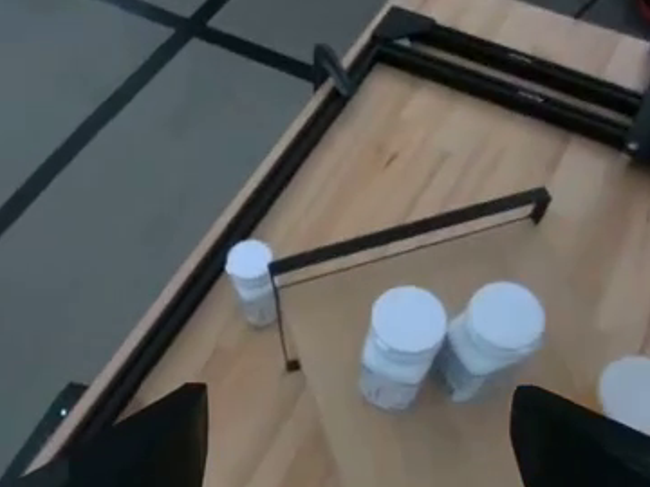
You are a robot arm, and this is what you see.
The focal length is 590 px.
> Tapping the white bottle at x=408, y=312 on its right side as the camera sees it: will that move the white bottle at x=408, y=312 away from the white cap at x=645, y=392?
yes
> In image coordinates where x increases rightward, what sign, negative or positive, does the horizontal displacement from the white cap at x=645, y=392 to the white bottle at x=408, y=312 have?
negative
